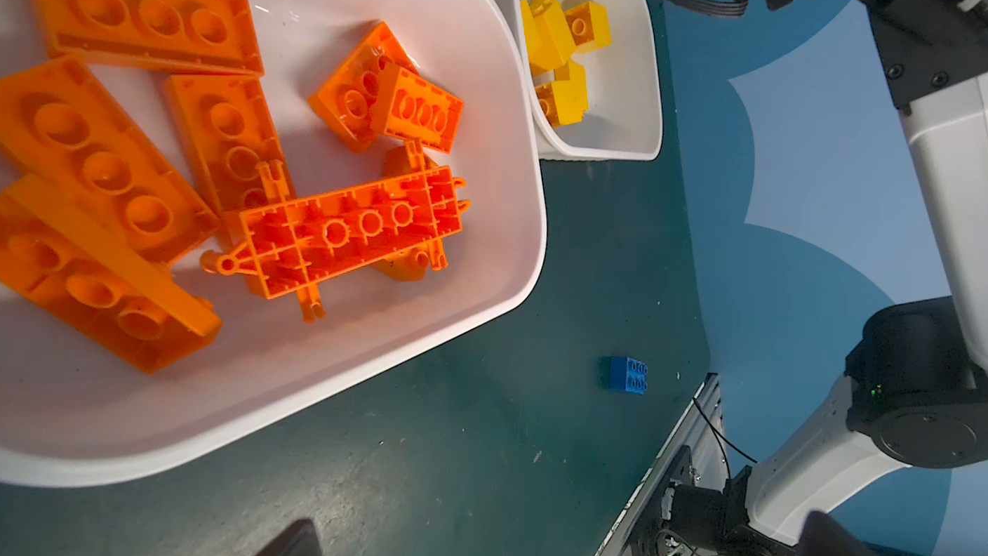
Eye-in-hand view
Compared with the fingertips, the yellow legos @ [563, 47] sits off to the side by 0.009 m right.
Compared with the fingertips, the orange legos @ [114, 149] sits off to the side by 0.149 m left.
The camera depth at the orange legos @ [114, 149] is 0.161 m.
